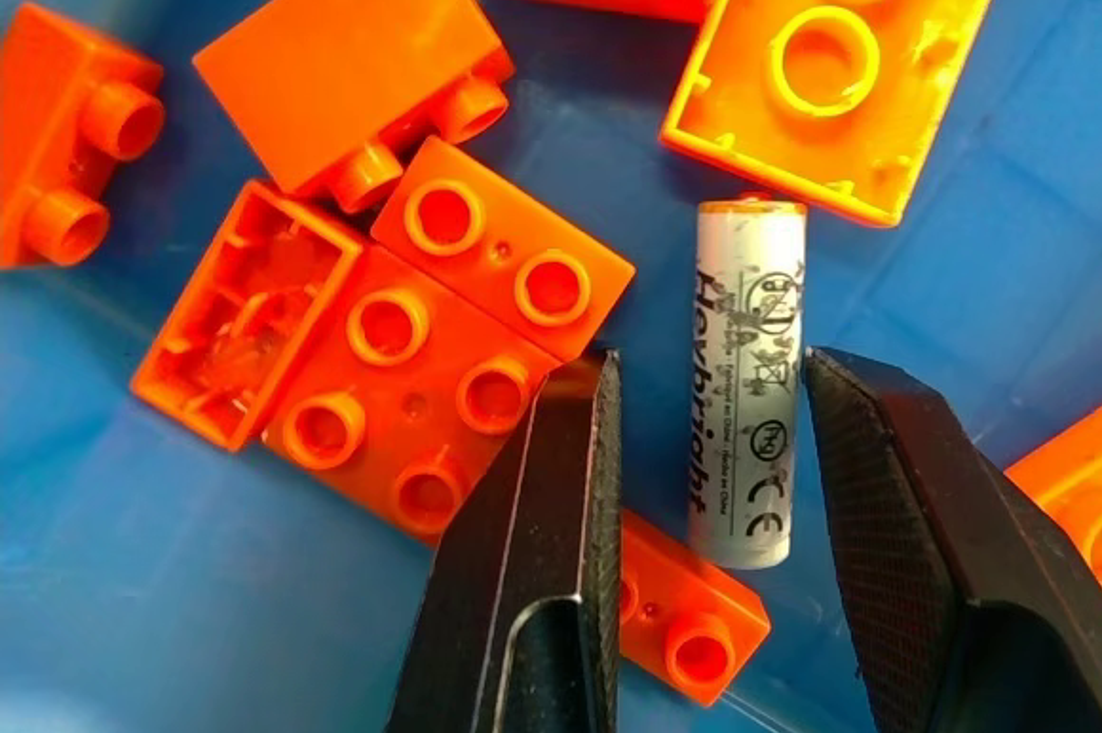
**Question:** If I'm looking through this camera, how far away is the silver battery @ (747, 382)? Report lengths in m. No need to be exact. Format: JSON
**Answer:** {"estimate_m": 0.10}

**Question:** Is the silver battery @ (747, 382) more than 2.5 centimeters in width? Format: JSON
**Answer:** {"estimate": false}

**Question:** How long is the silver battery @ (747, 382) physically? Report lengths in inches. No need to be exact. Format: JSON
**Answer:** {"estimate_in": 2}

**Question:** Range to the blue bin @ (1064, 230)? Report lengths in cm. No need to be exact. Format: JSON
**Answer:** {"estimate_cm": 11}

